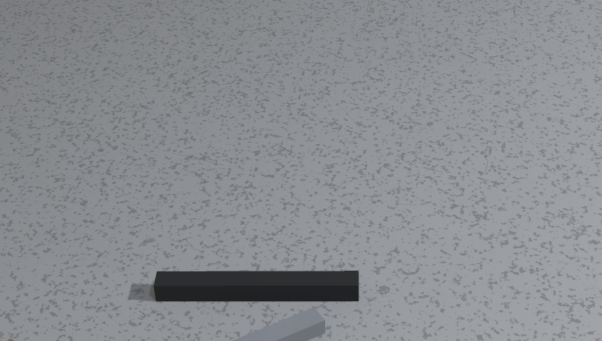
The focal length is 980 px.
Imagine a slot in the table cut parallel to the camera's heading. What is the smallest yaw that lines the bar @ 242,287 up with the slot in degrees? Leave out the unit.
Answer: 87
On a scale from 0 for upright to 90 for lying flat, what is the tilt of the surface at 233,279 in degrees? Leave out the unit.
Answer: 90
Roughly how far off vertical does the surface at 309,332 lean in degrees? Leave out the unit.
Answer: 0
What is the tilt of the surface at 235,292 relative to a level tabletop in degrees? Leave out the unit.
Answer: 90
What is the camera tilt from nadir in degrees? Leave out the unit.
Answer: 55
